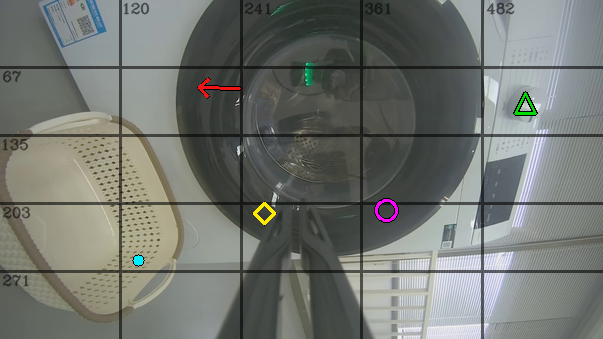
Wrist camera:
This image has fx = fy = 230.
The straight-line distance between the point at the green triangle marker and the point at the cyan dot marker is 773 millimeters.
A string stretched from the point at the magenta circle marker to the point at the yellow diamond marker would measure 232 millimeters.
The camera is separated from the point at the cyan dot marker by 443 millimeters.
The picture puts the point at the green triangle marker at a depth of 379 millimeters.
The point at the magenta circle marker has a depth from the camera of 425 millimeters.
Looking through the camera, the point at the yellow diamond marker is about 449 millimeters away.
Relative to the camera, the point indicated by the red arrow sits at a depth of 356 millimeters.
